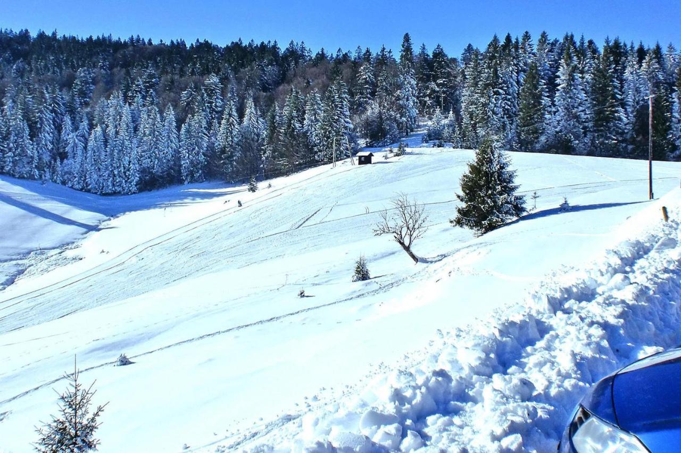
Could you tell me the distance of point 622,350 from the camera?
16.9 feet

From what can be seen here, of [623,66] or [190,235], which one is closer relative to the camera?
[190,235]

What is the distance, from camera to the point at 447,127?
71750mm

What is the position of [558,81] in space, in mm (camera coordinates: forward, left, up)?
(58906, -30400, 20180)

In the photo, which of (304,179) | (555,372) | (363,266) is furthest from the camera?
(304,179)

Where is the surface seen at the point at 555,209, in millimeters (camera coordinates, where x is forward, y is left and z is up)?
(27000, -13730, 1103)

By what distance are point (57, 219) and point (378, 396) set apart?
5396 centimetres

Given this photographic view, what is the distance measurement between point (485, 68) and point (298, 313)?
67376 millimetres

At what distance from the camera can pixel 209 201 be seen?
54812mm

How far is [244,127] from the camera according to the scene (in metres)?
79.8

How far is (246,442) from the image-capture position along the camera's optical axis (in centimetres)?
466

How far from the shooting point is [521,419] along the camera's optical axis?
3779mm

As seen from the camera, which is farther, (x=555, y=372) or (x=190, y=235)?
(x=190, y=235)

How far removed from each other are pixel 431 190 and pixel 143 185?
5709 cm

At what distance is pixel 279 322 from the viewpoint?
12.6 m

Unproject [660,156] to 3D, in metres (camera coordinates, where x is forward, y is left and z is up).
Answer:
(54.75, -41.40, 9.05)

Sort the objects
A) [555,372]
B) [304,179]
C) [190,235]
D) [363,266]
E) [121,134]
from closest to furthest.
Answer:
[555,372], [363,266], [190,235], [304,179], [121,134]

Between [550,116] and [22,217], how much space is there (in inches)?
2614

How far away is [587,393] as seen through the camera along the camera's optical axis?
3.49 meters

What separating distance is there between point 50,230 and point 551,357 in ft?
167

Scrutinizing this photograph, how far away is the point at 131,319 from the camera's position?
18.5 m

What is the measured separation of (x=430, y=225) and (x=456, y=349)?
1052 inches

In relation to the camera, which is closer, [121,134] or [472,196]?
[472,196]
